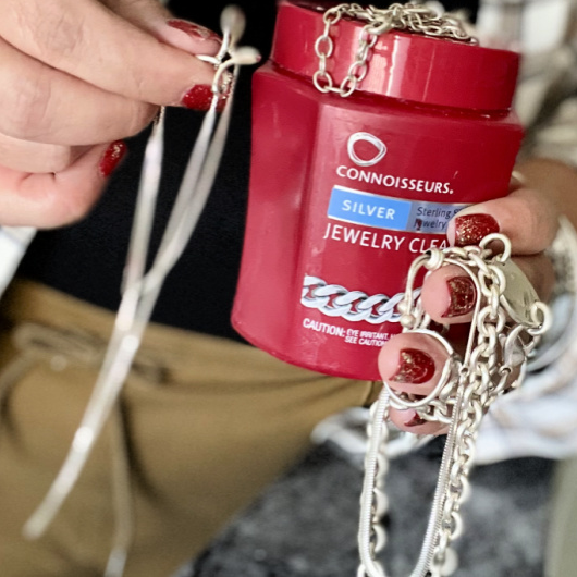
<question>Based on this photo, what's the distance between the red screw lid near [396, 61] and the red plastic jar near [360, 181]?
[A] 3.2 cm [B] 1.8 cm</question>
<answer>[A]</answer>
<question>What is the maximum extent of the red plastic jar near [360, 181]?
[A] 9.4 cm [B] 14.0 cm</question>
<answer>[A]</answer>
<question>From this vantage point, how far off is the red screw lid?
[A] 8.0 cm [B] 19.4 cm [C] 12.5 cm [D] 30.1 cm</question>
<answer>[D]</answer>
